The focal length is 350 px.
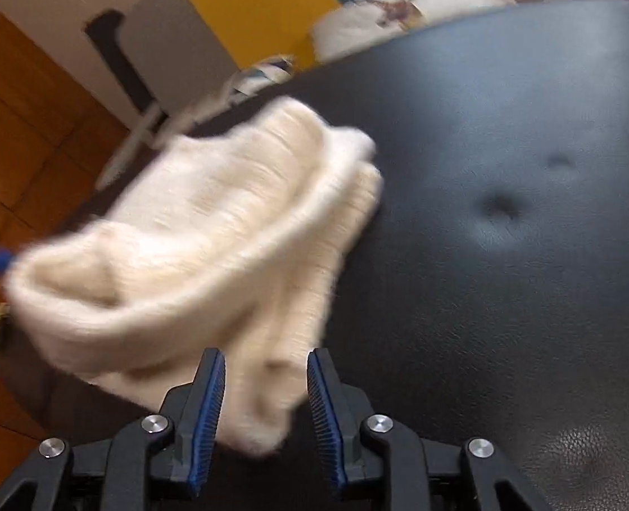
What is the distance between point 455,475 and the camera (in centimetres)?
6.5

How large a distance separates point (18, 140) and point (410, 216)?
1547 millimetres

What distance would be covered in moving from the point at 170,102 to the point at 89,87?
69.5 centimetres

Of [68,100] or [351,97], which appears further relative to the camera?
[68,100]

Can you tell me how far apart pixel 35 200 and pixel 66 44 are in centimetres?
78.9

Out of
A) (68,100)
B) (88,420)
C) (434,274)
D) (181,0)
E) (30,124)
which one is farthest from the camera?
(68,100)

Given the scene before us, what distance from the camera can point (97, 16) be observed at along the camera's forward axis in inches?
35.61

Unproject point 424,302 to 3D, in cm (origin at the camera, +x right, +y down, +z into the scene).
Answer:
(6.0, 2.5, 17.9)

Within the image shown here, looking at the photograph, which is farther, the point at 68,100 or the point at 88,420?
the point at 68,100

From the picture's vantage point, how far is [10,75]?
92.5cm

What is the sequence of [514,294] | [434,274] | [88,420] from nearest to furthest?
[514,294] < [434,274] < [88,420]

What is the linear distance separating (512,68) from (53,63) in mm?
1852

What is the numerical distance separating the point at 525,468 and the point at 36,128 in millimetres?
1716

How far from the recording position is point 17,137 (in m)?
0.97

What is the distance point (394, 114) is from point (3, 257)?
0.35m

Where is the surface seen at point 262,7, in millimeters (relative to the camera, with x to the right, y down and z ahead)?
(-118, -710, 790)

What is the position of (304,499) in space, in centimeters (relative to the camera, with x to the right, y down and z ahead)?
(-0.1, 12.3, 14.3)

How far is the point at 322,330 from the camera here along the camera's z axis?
0.20m

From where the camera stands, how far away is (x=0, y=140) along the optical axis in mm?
900

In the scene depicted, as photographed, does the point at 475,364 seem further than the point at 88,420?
No

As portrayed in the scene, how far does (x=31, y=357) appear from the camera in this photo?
1.461 ft

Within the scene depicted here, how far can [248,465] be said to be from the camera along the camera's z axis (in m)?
0.17

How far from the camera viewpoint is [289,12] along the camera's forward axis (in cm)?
79.4
